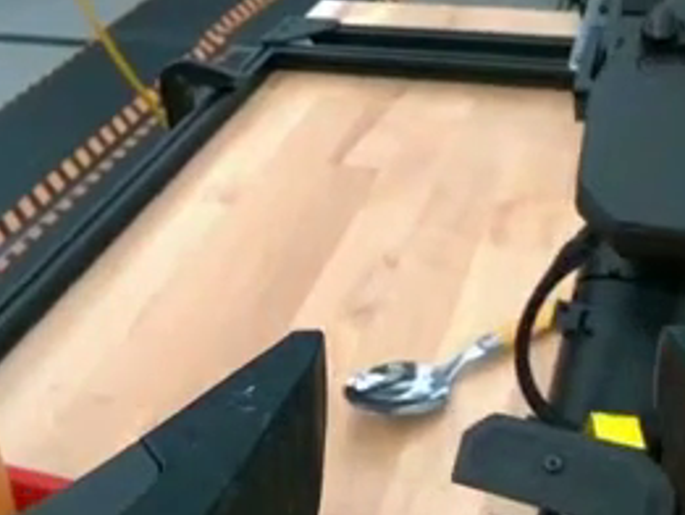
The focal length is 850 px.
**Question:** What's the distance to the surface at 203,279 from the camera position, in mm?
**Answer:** 583 mm.

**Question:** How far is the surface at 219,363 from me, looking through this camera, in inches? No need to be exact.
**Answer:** 20 in.

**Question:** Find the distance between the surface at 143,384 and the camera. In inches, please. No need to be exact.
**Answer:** 20 in.

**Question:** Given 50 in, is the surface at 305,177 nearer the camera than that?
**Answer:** Yep.

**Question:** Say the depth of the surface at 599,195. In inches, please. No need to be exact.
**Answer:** 9 in.

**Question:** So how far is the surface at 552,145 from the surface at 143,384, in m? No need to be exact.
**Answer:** 0.37 m.

